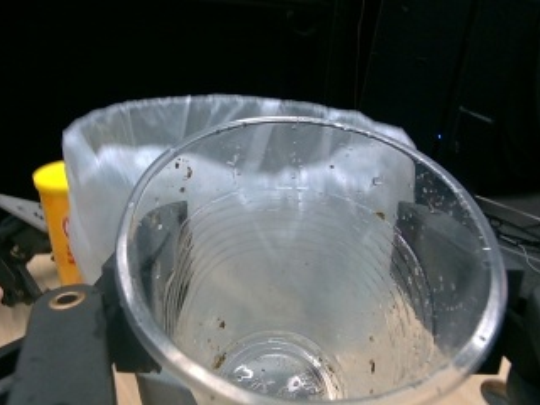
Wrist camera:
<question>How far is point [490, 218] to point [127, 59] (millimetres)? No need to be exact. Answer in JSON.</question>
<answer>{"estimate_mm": 2054}</answer>
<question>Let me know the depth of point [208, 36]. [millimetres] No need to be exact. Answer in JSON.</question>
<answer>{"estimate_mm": 1292}</answer>
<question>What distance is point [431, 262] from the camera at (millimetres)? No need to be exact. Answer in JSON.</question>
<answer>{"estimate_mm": 103}</answer>
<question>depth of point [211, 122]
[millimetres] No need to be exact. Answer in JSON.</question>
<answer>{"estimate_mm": 378}</answer>
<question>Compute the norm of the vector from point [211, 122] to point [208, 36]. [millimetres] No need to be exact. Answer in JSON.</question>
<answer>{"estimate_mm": 1059}</answer>
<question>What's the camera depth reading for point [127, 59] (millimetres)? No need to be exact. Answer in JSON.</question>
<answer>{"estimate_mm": 1150}</answer>
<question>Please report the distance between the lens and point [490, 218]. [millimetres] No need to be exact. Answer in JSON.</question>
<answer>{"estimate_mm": 2132}</answer>
